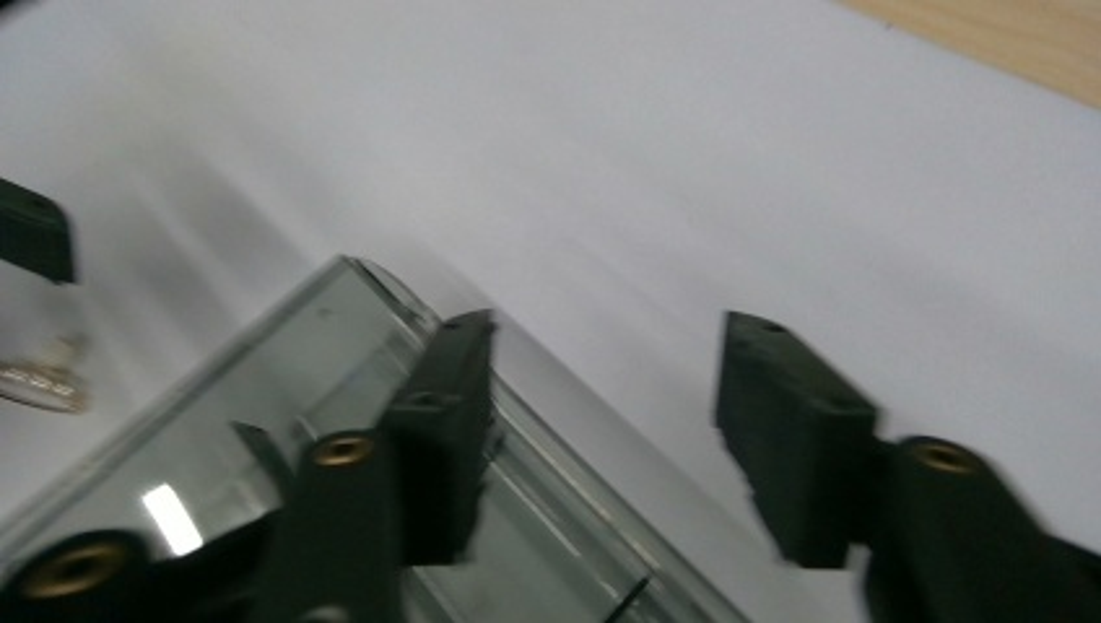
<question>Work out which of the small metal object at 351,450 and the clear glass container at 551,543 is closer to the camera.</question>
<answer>The small metal object.</answer>
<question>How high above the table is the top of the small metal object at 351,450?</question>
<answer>About 10 cm.</answer>
